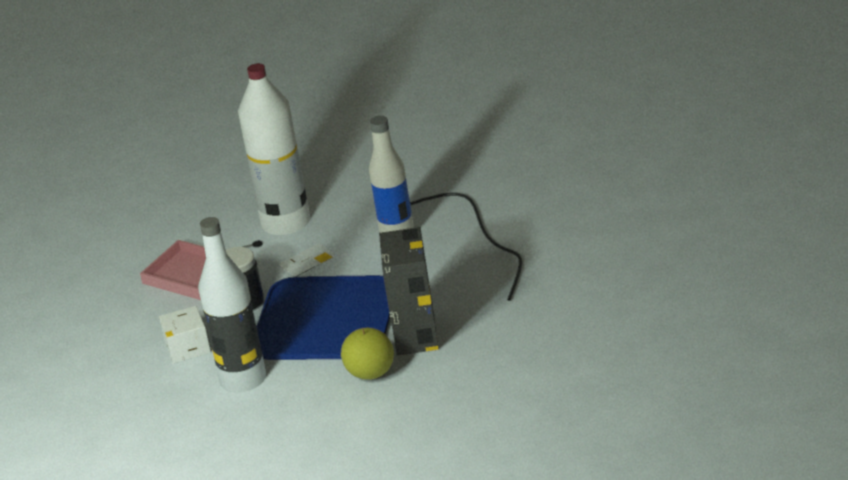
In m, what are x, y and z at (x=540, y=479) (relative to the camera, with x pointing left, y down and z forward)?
(-0.171, 0.353, 3.501)

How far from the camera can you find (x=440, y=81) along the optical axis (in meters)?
4.50

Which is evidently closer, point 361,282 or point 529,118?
point 361,282

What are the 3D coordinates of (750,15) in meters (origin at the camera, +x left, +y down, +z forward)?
(-0.625, -0.430, 4.553)

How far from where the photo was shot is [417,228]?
377.9cm

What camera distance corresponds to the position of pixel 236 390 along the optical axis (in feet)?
12.37

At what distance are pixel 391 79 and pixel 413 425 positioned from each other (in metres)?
1.06

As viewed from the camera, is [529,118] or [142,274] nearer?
[142,274]

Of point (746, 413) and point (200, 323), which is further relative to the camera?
point (200, 323)

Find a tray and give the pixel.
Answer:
(319, 315)

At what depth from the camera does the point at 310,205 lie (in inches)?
165.24

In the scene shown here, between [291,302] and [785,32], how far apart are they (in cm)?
115.7

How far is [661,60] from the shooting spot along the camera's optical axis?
4.46 m

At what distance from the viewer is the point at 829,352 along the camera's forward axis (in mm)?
3662

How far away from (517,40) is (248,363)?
112.0 centimetres

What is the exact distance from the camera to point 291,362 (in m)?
3.82

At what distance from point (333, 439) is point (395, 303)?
0.809 feet

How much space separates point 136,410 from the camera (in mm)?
3767
